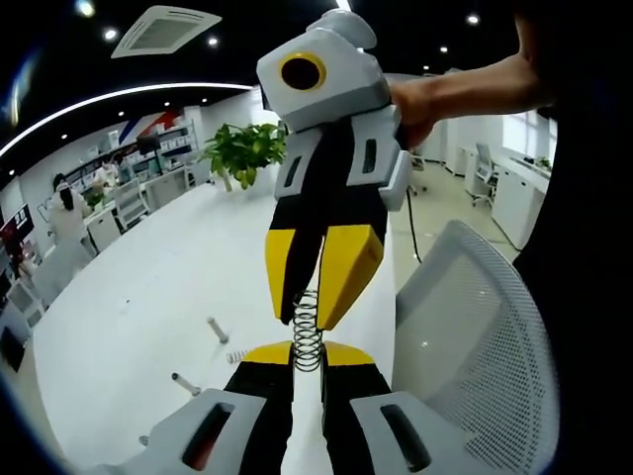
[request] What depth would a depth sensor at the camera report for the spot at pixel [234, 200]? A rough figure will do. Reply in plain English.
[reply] The camera is 0.86 meters from the spot at pixel [234, 200].
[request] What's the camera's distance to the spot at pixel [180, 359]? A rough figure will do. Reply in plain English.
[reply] Around 0.25 meters.
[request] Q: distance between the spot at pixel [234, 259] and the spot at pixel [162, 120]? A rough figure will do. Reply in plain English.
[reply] About 6.69 meters.
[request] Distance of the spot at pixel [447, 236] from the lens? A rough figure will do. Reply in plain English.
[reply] Depth: 0.25 meters.
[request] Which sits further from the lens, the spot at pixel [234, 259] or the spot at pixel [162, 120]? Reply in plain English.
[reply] The spot at pixel [162, 120] is further.
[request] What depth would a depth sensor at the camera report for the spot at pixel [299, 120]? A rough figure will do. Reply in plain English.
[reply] 0.13 meters from the camera.
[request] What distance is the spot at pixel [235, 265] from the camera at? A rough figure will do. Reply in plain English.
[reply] 0.46 meters.
